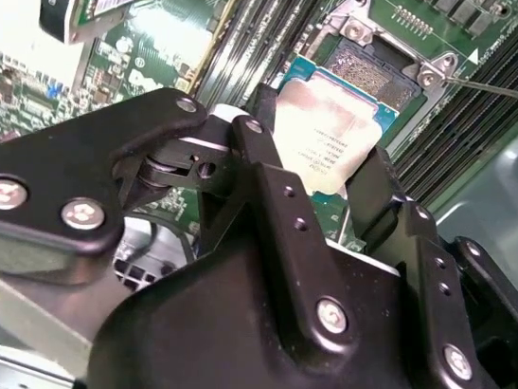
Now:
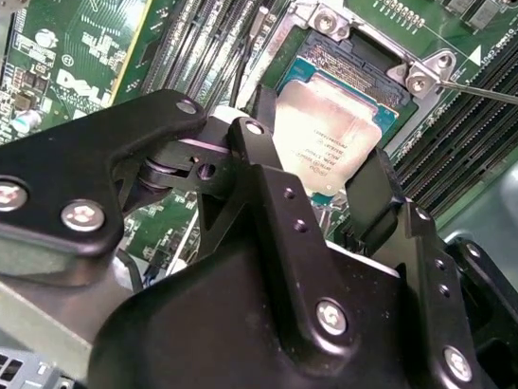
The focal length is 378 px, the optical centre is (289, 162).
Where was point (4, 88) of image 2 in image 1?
[84, 86]
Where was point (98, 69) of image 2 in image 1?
[164, 69]
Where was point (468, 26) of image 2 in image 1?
[467, 33]
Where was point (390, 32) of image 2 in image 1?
[405, 38]
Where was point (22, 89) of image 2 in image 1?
[99, 86]
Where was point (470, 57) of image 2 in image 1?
[469, 58]
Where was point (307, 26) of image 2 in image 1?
[338, 33]
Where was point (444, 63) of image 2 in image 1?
[448, 62]
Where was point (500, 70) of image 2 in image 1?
[494, 68]
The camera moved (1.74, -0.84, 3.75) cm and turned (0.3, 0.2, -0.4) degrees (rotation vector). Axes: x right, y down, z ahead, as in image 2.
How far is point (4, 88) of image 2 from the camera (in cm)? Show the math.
Same point in image 1: (84, 86)
Lens distortion: small
With the camera's turn undone = (84, 86) rotated by (-0.3, -0.2, 0.4) degrees = (83, 86)
Shift in x = 83 - 4 = 79 px
Pixels from centre = 83 - 289 = -206 px
Depth = (focal length * move right - pixels from centre * move ahead) / shift = (378 * 1.74 - (-206) * 3.75) / 79 = (657.72 - (-772.5)) / 79 = 1430.22 / 79 = 18.1 cm
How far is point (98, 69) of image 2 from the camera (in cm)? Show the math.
Same point in image 1: (164, 69)
Lens distortion: small
With the camera's turn undone = (164, 69) rotated by (-0.3, -0.2, 0.4) degrees = (163, 70)
Shift in x = 163 - 98 = 65 px
Pixels from centre = 163 - 289 = -126 px
Depth = (focal length * move right - pixels from centre * move ahead) / shift = (378 * 1.74 - (-126) * 3.75) / 65 = (657.72 - (-472.5)) / 65 = 1130.22 / 65 = 17.4 cm
